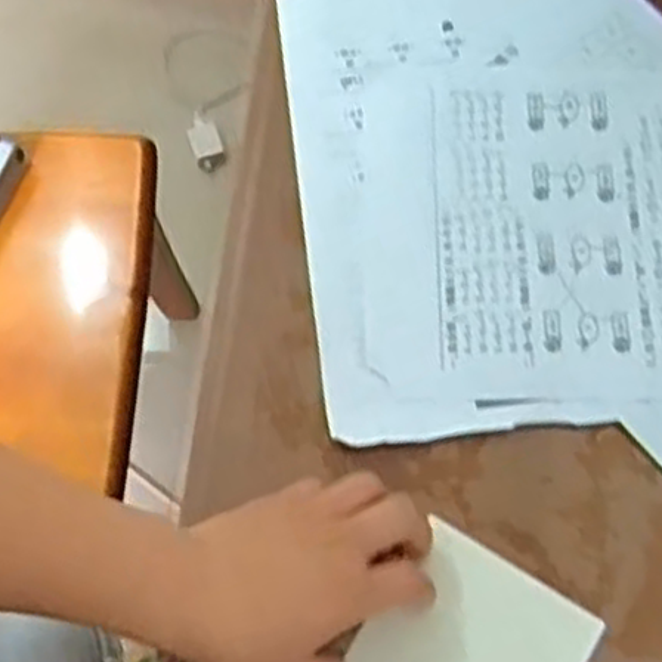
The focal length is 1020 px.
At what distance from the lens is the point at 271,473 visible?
0.549m

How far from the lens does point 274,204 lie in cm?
60.1

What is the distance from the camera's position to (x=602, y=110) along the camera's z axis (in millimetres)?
613

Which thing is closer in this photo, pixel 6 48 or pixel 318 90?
pixel 318 90

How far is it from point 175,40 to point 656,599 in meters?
1.242

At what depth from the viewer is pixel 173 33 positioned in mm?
1551

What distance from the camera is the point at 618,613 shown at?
0.524 m

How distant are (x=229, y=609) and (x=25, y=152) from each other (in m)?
0.636

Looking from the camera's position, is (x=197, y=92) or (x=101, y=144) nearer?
(x=101, y=144)

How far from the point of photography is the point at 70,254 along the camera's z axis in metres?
0.939

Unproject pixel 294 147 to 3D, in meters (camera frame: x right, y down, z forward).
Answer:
(-0.021, -0.109, 0.604)

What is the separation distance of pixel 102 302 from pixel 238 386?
0.393 m

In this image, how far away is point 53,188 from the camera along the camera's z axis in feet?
3.137

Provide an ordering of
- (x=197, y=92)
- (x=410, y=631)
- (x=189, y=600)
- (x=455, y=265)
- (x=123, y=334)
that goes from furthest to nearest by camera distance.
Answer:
(x=197, y=92) > (x=123, y=334) > (x=455, y=265) > (x=410, y=631) > (x=189, y=600)

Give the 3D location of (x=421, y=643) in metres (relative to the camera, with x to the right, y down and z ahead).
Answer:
(0.046, 0.158, 0.520)

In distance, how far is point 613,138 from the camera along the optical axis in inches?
23.92

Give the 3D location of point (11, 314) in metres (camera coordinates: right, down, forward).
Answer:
(-0.288, -0.015, 0.926)

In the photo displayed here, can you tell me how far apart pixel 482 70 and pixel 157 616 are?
381 mm

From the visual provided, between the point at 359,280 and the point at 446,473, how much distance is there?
0.119 meters

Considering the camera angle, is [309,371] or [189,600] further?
[309,371]

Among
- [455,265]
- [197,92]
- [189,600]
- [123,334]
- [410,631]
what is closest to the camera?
[189,600]

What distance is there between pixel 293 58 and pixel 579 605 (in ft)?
1.165

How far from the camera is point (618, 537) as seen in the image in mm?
537
